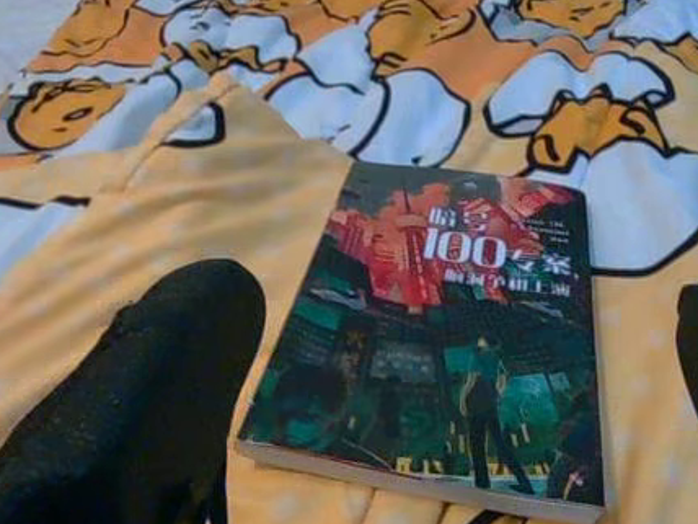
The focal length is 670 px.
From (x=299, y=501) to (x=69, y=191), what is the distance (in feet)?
0.749

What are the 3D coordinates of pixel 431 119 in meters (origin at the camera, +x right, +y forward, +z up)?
(0.059, 0.476, 0.101)

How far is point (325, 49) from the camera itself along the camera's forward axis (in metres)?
0.591

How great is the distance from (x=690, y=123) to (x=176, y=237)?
12.62 inches

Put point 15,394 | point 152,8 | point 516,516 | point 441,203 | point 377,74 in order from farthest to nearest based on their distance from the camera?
point 152,8, point 377,74, point 441,203, point 15,394, point 516,516

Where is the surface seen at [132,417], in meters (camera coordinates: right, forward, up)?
(-0.020, 0.066, -0.015)

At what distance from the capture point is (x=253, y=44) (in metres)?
0.647

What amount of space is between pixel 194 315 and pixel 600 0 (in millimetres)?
639

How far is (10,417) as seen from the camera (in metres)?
0.284

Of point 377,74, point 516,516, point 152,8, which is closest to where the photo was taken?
point 516,516

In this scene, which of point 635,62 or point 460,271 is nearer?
point 460,271

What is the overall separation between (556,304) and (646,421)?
0.217 ft

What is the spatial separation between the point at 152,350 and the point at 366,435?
0.644 feet

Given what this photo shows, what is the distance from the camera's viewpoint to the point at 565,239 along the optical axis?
0.343 meters

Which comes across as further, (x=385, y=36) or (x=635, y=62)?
(x=385, y=36)

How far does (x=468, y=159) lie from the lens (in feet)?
1.406

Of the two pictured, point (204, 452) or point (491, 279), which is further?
point (491, 279)

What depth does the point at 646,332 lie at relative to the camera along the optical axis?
0.300m

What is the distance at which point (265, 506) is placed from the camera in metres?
0.253

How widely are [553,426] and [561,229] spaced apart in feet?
0.414

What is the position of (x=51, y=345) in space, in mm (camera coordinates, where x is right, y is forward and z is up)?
(-128, 305, -36)

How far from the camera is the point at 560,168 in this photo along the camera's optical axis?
0.400m

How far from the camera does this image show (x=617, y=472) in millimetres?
253
